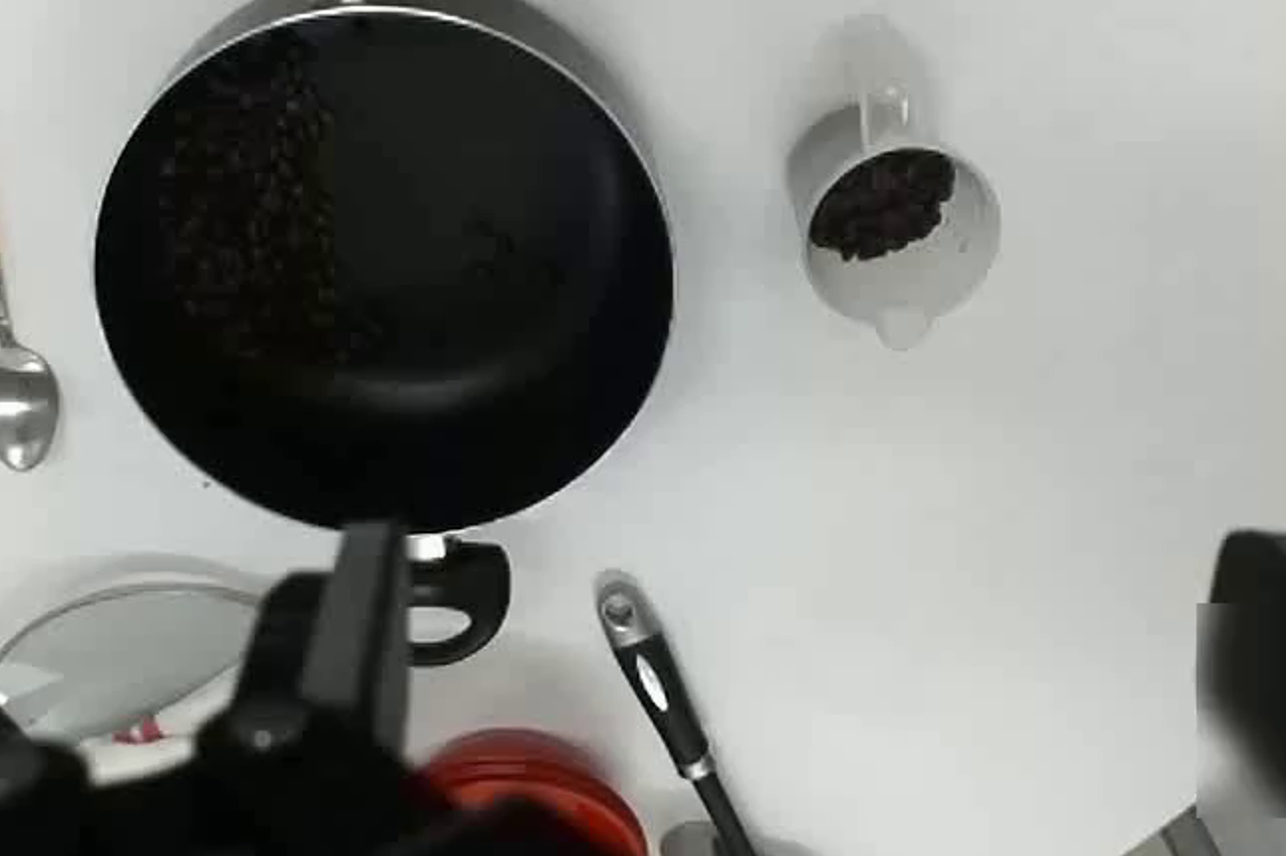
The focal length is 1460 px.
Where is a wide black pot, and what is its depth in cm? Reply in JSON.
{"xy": [379, 259], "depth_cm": 72.0}
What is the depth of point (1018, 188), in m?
0.695
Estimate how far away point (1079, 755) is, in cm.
87.6
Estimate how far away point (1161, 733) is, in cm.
86.6
